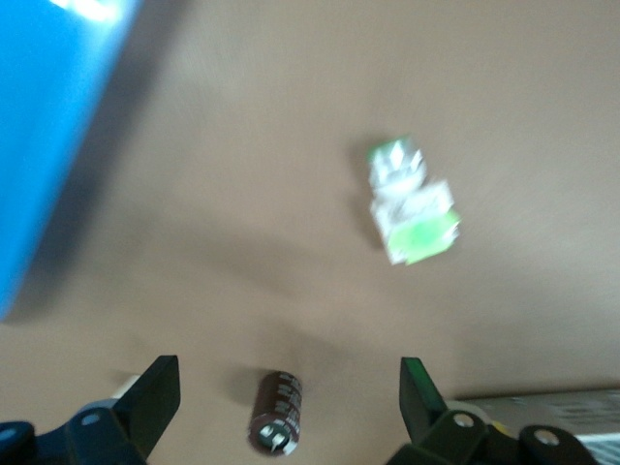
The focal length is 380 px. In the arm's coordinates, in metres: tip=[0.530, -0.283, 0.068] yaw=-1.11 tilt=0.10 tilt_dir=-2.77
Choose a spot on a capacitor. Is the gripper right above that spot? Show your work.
Capacitor: at (277, 414)
Where the gripper would land: (297, 311)
Gap right in the picture ≈ -0.011 m
Gap up in the picture ≈ -0.048 m
Picture right, in the arm's axes = (cos(yaw), sin(yaw)) = (cos(-1.11), sin(-1.11)) = (0.445, -0.896)
Picture up, in the arm's axes = (-sin(yaw), cos(yaw)) = (0.896, 0.445)
Move = gap right × picture right + gap up × picture up = -0.011 × (0.445, -0.896) + (-0.048) × (0.896, 0.445) = (-0.048, -0.012) m
New position = tip + move = (0.530, -0.283) + (-0.048, -0.012) = (0.482, -0.295) m
Distance to move = √((-0.048)² + (-0.012)²) = 0.049 m
Lined up (within 0.02 m)? 0.049 ≥ 0.02, so no
